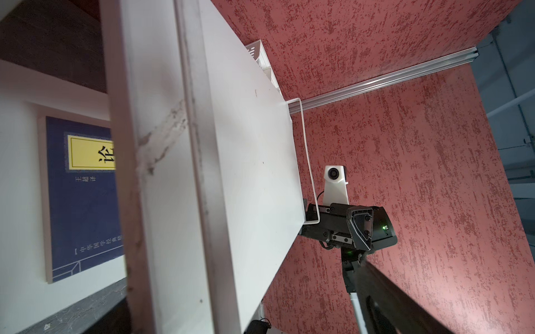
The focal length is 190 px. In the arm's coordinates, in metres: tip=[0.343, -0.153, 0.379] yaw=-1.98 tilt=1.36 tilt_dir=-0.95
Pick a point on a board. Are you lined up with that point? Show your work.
Board: pixel (249, 162)
Going straight down, the gripper lands at: (57, 276)
Gap right in the image ≈ 0.016 m
Gap up in the image ≈ 0.074 m
Image right, in the arm's axes = (cos(yaw), sin(yaw)) = (cos(-1.98), sin(-1.98)) = (-0.398, -0.917)
Image up, in the arm's axes = (-sin(yaw), cos(yaw)) = (0.917, -0.398)
Move = gap right × image right + gap up × image up = 0.016 × (-0.398, -0.917) + 0.074 × (0.917, -0.398) = (0.061, -0.044) m
New position = tip + move = (0.343, -0.153) + (0.061, -0.044) = (0.404, -0.197) m
Distance to move = √(0.061² + (-0.044)²) = 0.075 m
Lined up (within 0.02 m)? 0.075 ≥ 0.02, so no
